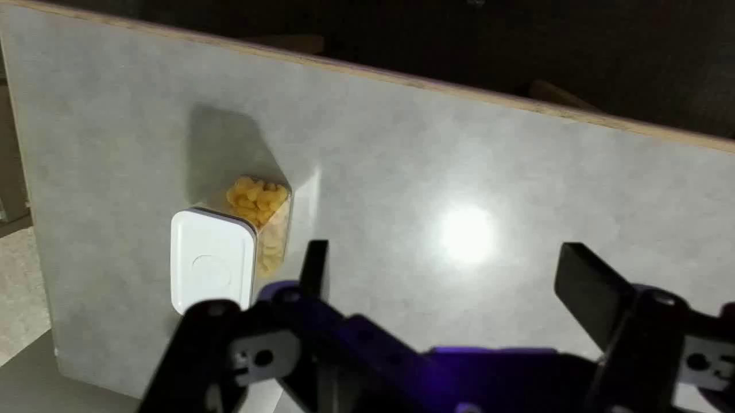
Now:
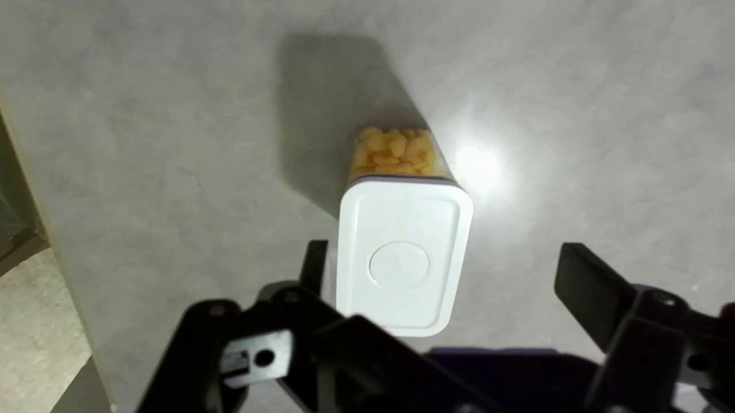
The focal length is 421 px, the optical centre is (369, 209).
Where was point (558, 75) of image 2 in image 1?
[379, 164]
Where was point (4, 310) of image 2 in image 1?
[28, 266]
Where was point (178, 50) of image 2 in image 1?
[126, 102]
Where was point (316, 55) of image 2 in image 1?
[213, 120]
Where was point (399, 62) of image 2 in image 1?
[268, 135]
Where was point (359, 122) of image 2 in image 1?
[241, 171]
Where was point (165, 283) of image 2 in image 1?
[103, 261]
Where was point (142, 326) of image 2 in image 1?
[84, 290]
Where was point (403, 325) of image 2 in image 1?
hidden
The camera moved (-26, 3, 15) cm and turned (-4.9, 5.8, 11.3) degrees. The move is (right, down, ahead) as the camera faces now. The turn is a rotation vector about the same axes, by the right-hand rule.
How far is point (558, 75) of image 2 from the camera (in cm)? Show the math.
In image 1: (379, 164)
Lens distortion: small
With the camera's turn undone = (379, 164) rotated by (4.9, -5.8, -11.3) degrees = (324, 130)
Shift in x = 324 - 558 = -234 px
Pixels from centre = 324 - 369 = -45 px
Depth = (focal length × move right - pixels from centre × move ahead) / shift = (421 × (-26) - (-45) × 15) / (-234) = (-10946 - (-675)) / (-234) = -10271 / (-234) = 43.9 cm
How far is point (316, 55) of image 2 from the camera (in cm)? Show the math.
In image 1: (213, 120)
Lens distortion: small
With the camera's turn undone = (213, 120) rotated by (4.9, -5.8, -11.3) degrees = (140, 116)
Shift in x = 140 - 316 = -176 px
Pixels from centre = 140 - 369 = -229 px
Depth = (focal length × move right - pixels from centre × move ahead) / shift = (421 × (-26) - (-229) × 15) / (-176) = (-10946 - (-3435)) / (-176) = -7511 / (-176) = 42.7 cm
